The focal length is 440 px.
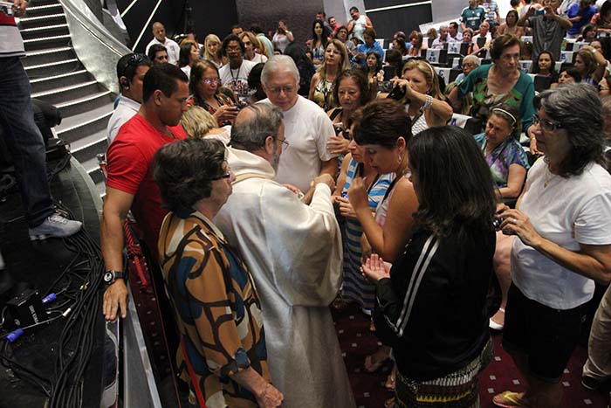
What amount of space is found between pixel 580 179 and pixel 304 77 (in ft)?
15.8

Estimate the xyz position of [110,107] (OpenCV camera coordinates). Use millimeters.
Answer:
(-2727, -1354, 6215)

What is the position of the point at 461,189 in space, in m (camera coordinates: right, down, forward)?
(0.48, -0.05, 1.36)

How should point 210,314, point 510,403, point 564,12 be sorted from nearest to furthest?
point 210,314
point 510,403
point 564,12

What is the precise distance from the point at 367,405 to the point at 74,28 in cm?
694

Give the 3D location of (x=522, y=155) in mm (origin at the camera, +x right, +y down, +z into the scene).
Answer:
(1488, -329, 3051)

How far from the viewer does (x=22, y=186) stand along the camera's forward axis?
8.54 feet

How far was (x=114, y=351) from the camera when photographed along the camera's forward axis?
1.75 meters

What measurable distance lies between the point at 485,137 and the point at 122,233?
98.3 inches

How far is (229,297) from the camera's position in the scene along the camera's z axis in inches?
56.6

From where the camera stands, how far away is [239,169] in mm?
1667

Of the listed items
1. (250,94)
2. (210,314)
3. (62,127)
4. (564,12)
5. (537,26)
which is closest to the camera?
(210,314)

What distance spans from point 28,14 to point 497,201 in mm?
8198

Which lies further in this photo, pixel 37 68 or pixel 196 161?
pixel 37 68

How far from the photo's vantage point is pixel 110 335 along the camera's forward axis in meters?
1.68

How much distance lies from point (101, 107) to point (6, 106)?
156 inches

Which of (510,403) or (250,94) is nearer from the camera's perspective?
(510,403)

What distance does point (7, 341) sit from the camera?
6.36ft

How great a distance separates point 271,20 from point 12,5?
36.0ft

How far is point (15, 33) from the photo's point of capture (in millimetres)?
2412

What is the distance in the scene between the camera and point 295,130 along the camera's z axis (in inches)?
104

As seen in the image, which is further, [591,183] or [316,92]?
[316,92]

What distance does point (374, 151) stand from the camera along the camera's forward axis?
73.2 inches
